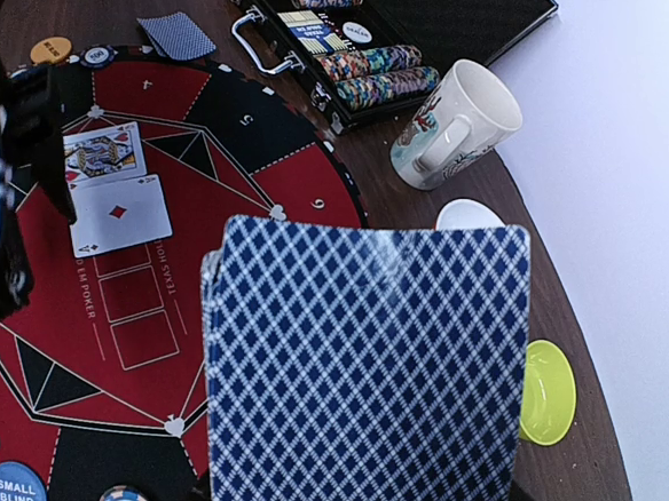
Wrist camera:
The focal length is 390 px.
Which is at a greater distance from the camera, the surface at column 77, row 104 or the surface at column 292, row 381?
surface at column 77, row 104
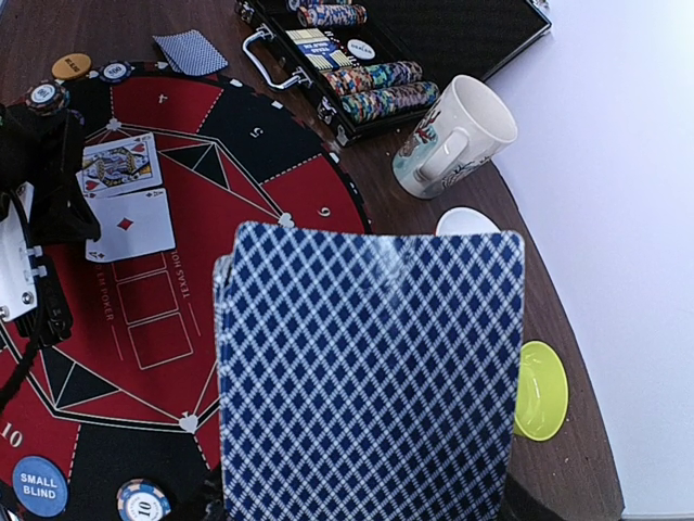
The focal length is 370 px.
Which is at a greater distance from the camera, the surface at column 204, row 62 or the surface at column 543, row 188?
surface at column 543, row 188
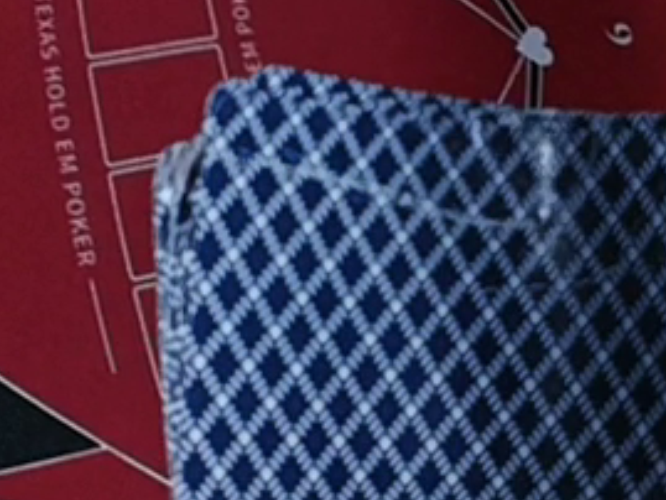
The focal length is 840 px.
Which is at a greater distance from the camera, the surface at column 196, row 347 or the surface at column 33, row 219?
surface at column 33, row 219
